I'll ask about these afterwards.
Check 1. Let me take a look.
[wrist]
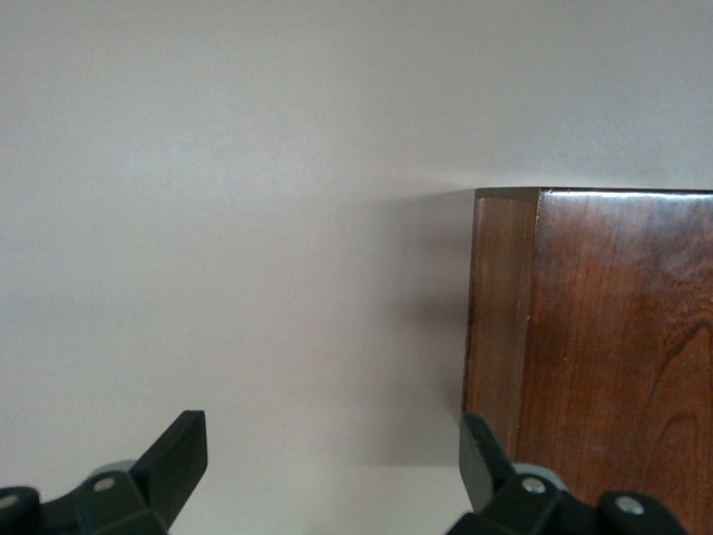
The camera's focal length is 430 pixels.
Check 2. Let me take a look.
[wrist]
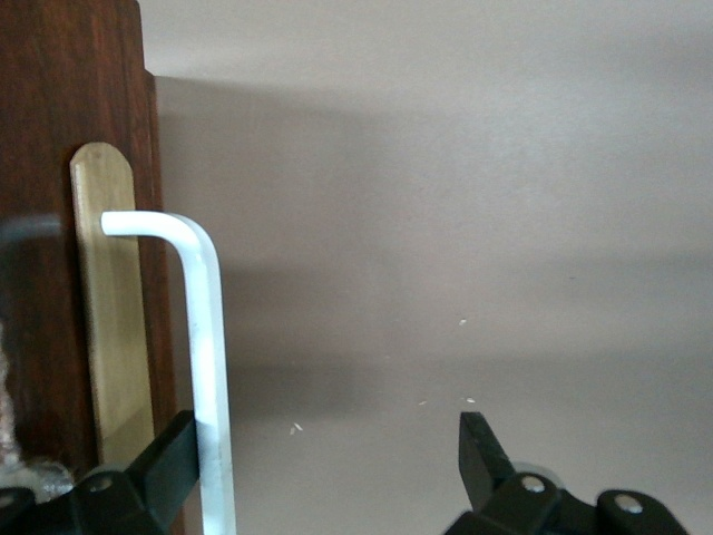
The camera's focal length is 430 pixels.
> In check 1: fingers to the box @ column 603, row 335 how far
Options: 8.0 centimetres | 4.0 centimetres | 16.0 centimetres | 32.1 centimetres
32.1 centimetres
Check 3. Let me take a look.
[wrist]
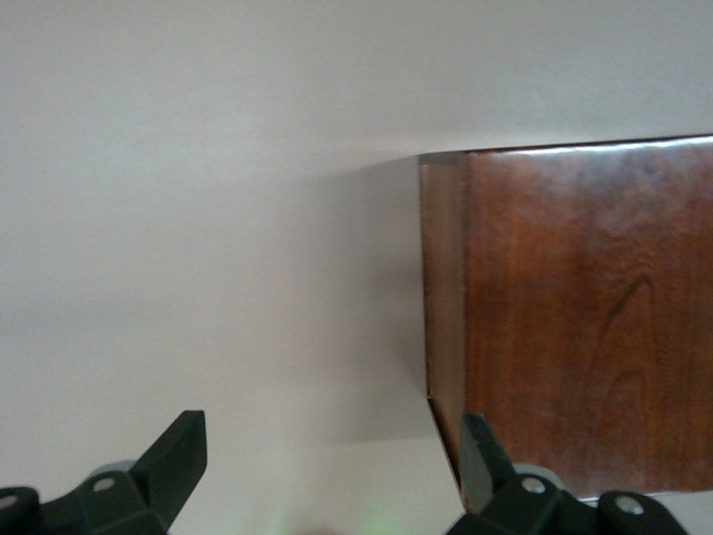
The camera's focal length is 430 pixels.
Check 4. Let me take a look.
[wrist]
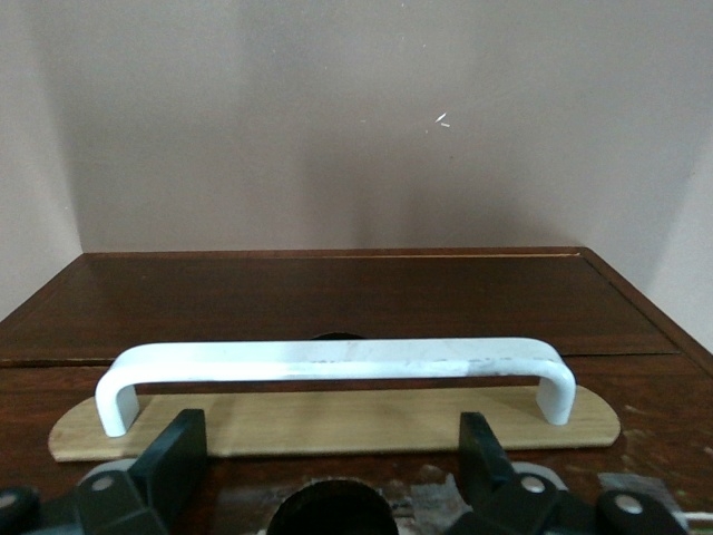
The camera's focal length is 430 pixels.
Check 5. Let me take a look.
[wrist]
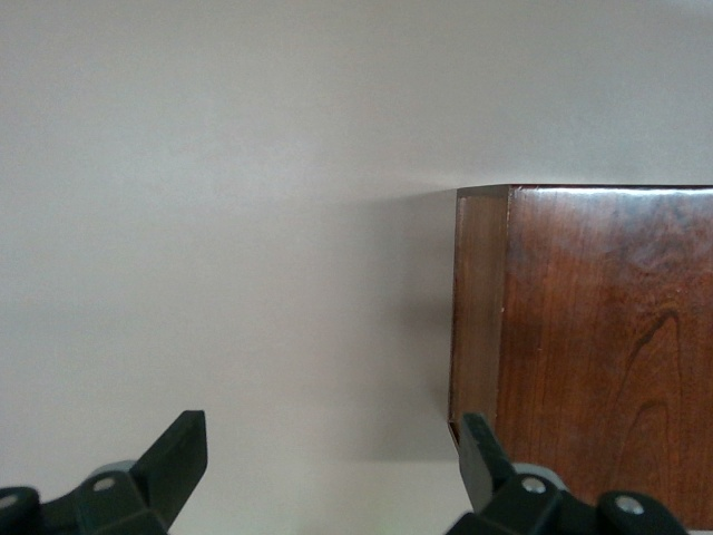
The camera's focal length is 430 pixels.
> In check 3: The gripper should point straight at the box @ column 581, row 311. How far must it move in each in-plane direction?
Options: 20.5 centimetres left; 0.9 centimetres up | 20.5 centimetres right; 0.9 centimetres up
20.5 centimetres right; 0.9 centimetres up
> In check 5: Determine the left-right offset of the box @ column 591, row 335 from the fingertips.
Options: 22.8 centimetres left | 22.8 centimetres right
22.8 centimetres right
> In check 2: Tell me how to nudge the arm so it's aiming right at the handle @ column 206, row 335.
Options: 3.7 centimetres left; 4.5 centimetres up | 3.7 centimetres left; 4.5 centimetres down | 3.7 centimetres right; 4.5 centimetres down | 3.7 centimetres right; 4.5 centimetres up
3.7 centimetres left; 4.5 centimetres up
